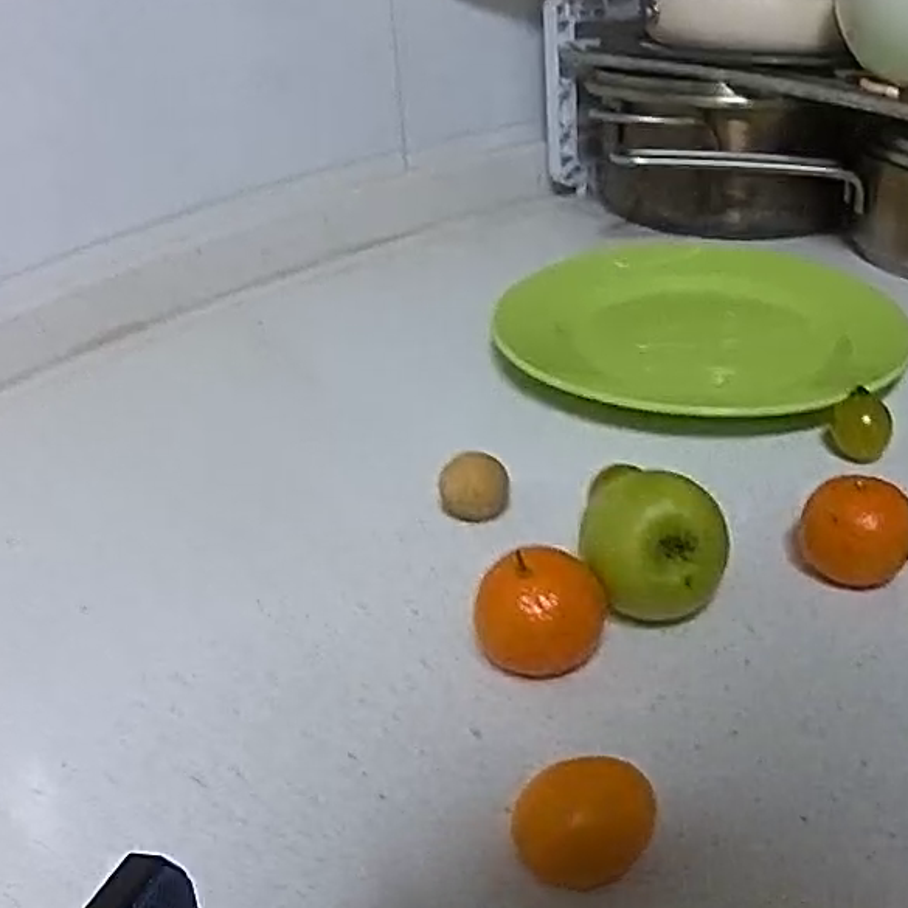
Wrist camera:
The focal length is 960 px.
Suppose the image is mirrored across its vertical midline. Is the green plate @ (719, 332) then right or left of centre?
Left

To fix the centring error on the green plate @ (719, 332), should the camera be rotated left or right?
Right

